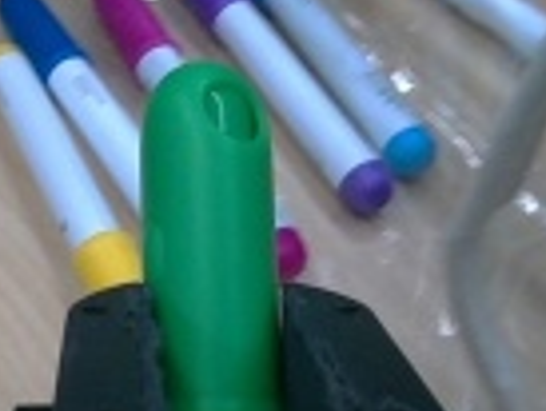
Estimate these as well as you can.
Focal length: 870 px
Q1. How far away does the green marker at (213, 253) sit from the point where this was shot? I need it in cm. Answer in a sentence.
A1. From where the picture was taken, the green marker at (213, 253) is about 10.1 cm away.

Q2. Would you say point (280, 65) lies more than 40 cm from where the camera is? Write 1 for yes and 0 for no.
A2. 0

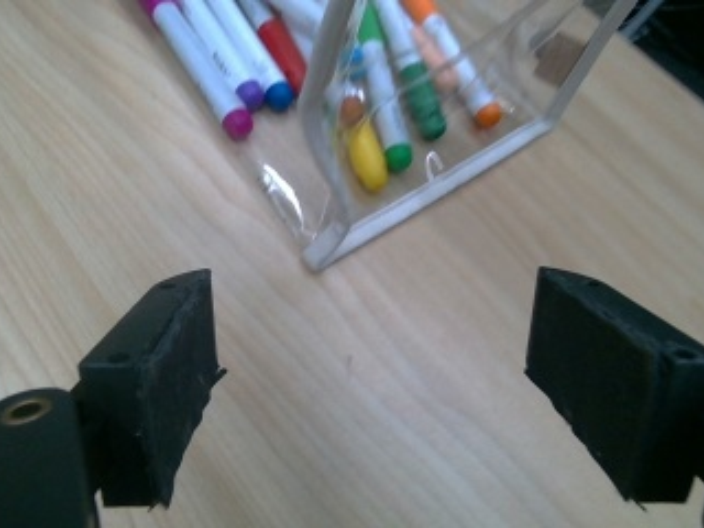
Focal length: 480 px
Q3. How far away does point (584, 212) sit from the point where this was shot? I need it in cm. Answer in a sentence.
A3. From where the picture was taken, point (584, 212) is about 29.3 cm away.

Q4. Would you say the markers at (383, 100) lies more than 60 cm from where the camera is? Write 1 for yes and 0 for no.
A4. 0

